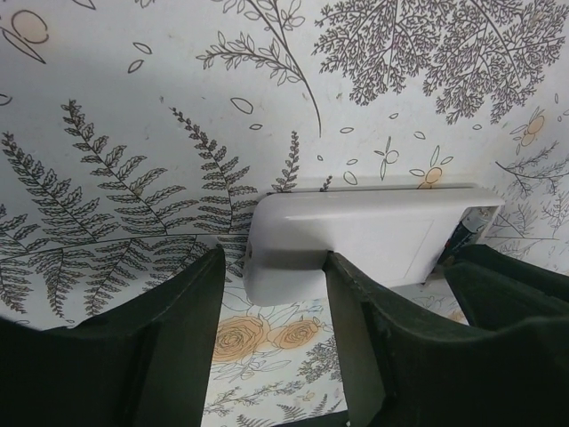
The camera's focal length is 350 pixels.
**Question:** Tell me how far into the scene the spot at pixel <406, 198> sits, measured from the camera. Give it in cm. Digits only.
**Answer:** 15.3

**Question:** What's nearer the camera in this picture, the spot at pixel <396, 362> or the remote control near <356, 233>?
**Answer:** spot at pixel <396, 362>

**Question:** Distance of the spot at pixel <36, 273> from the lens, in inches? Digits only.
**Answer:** 4.9

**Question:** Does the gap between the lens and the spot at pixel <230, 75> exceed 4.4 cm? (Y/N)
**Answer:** Y.

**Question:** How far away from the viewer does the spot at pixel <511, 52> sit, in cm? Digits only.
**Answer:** 14.2

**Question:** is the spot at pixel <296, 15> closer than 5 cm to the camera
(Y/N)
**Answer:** N.

